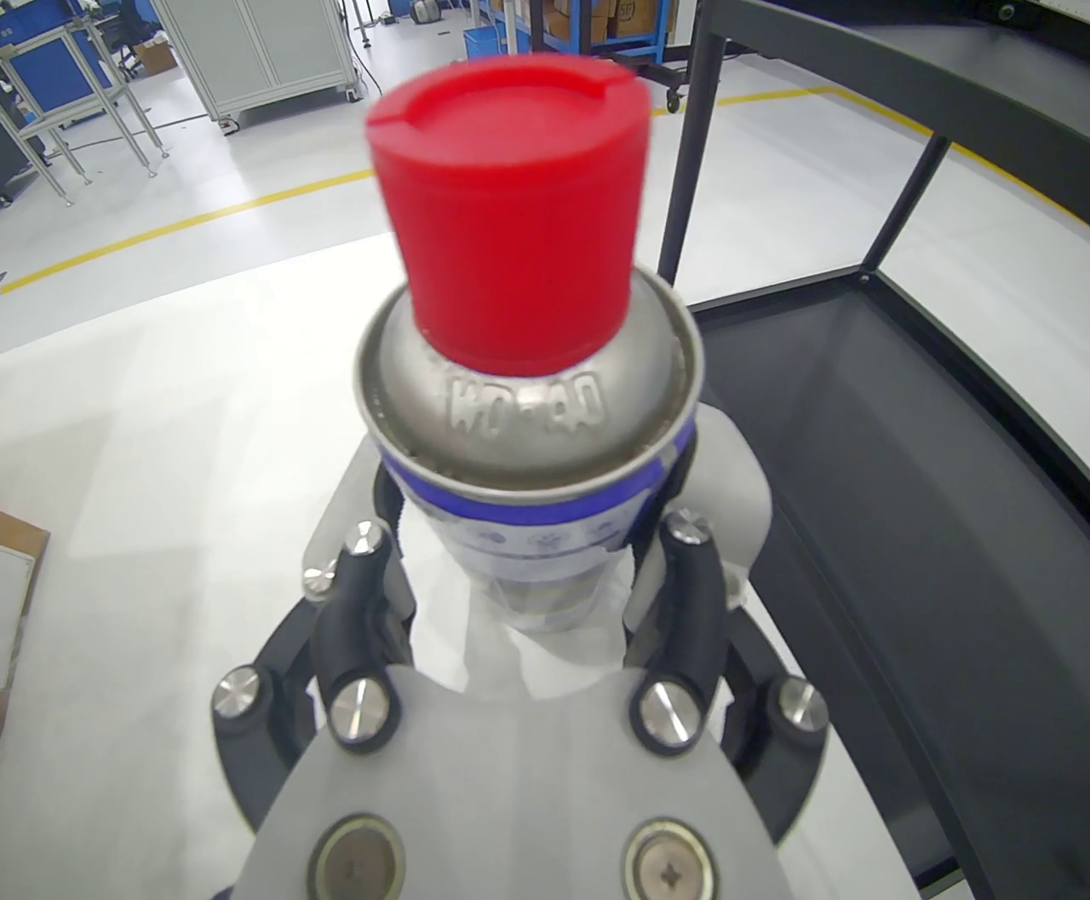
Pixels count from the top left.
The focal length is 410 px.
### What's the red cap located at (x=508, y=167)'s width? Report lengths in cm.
3.1 centimetres

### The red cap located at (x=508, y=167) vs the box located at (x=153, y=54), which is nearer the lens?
the red cap

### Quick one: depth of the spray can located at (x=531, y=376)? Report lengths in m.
0.066 metres

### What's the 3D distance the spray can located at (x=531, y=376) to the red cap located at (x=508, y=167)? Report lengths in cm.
3.1 centimetres

